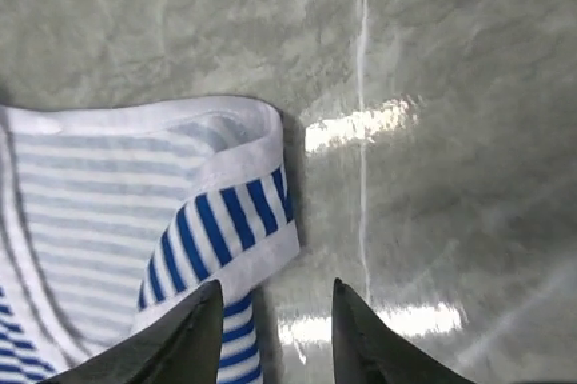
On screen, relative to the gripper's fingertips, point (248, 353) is lower.
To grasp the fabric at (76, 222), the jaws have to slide left.
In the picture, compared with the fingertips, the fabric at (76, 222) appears higher.
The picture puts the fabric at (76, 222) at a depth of 23.7 centimetres.
